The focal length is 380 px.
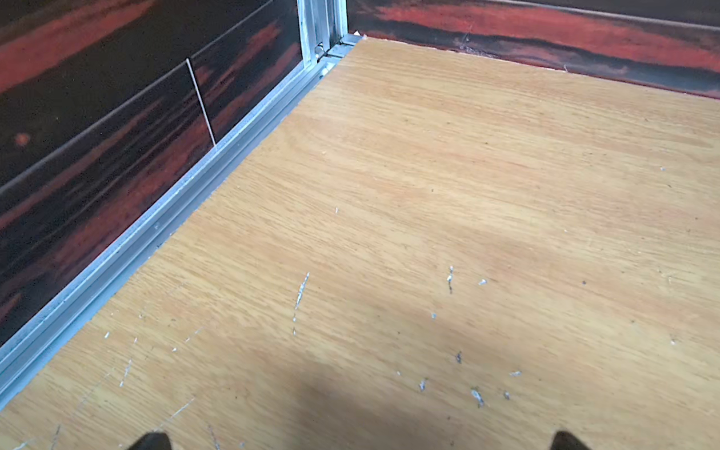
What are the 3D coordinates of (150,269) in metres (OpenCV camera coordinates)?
(-0.130, 0.026, 0.235)

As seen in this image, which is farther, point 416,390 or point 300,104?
point 300,104

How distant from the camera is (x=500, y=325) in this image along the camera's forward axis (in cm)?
20.3

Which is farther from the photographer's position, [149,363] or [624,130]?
[624,130]

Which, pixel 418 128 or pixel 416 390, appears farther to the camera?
pixel 418 128

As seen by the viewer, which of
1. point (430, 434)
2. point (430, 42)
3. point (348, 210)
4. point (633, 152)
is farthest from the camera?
point (430, 42)

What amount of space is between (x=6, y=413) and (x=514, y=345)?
253mm

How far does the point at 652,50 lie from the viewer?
0.351 metres

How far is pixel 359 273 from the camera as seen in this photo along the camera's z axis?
0.749 ft

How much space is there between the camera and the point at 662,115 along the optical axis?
1.046 ft

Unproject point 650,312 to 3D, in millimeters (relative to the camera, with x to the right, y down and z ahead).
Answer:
(153, 44, 205)

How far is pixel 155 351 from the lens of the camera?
20.0 cm

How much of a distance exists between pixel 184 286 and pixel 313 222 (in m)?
0.088

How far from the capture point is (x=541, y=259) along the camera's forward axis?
23.0cm

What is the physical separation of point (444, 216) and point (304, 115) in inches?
6.18

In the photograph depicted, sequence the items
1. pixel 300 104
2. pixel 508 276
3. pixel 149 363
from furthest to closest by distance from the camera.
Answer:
pixel 300 104, pixel 508 276, pixel 149 363

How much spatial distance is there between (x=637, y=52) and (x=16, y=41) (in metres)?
0.466

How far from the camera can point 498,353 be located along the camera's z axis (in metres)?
0.193

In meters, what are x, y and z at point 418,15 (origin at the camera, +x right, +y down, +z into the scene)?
(0.063, -0.209, 0.420)

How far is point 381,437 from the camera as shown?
16.9cm

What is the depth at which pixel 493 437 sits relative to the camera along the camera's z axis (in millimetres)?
168

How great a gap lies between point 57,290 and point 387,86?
0.304 meters

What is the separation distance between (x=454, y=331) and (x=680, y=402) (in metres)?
0.102
